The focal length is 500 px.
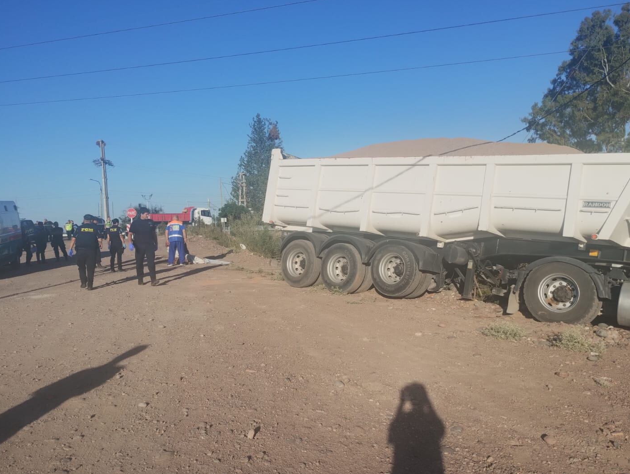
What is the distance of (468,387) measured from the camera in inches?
199

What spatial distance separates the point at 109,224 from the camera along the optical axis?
51.9 ft

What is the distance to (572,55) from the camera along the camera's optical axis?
24069 mm

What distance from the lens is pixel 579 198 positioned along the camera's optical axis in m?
7.61

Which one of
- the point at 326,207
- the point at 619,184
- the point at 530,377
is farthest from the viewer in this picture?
the point at 326,207

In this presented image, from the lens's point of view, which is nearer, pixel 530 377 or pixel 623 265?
pixel 530 377

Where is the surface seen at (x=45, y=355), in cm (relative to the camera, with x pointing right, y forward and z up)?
(-329, 626, -145)

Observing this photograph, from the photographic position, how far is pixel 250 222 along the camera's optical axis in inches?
791

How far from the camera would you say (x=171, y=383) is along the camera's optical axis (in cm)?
518

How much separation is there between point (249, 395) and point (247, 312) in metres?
3.83

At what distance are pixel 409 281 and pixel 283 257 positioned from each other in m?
3.58

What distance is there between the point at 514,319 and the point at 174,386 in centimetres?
567

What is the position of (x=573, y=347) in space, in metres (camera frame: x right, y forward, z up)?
(3.22, 6.20, -1.39)

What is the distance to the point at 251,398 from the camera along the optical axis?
4.75m

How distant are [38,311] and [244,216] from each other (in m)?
12.0

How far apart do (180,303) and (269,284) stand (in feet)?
10.1

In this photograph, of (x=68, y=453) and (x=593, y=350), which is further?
(x=593, y=350)

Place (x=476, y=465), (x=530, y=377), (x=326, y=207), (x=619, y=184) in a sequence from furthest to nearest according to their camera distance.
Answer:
(x=326, y=207)
(x=619, y=184)
(x=530, y=377)
(x=476, y=465)

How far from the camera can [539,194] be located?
8.03 meters

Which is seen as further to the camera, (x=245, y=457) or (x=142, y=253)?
(x=142, y=253)

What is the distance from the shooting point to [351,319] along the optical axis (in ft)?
26.9

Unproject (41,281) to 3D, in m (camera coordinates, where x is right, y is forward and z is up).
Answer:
(-7.31, 13.62, -1.17)

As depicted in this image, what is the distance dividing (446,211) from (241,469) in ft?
22.2
